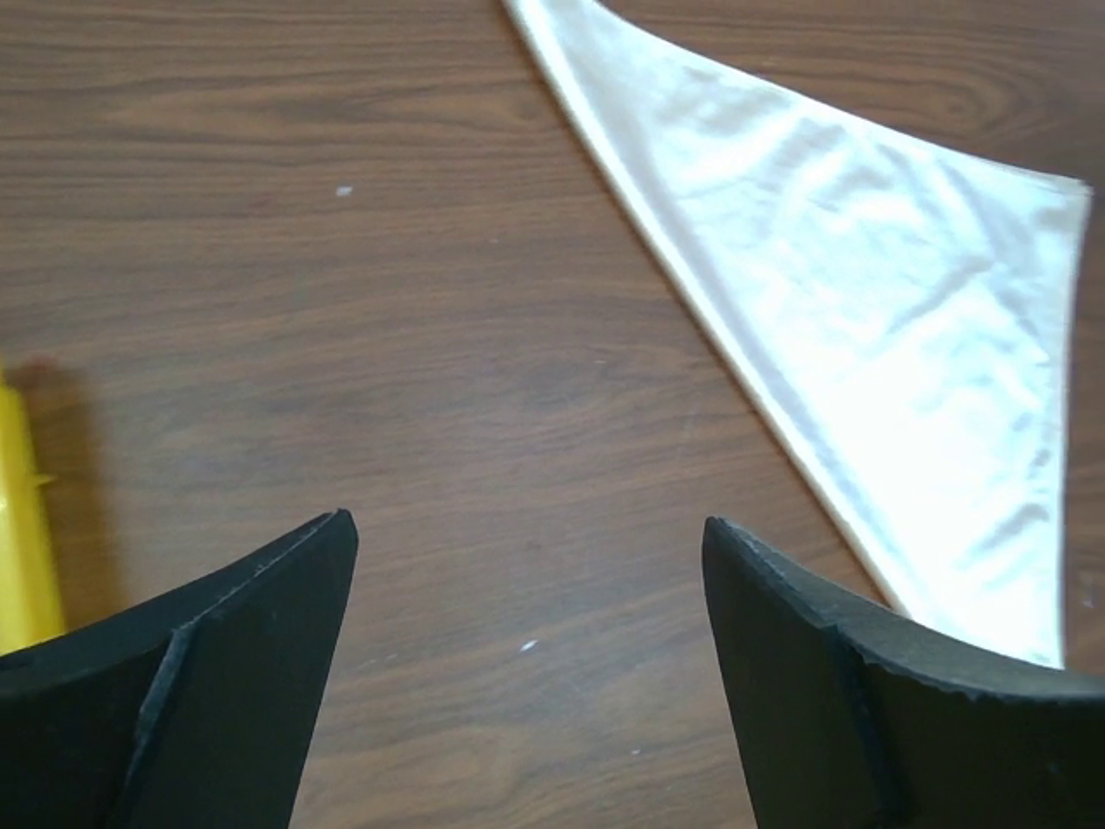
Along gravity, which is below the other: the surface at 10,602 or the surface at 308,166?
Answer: the surface at 308,166
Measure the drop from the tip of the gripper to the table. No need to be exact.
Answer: about 9 in
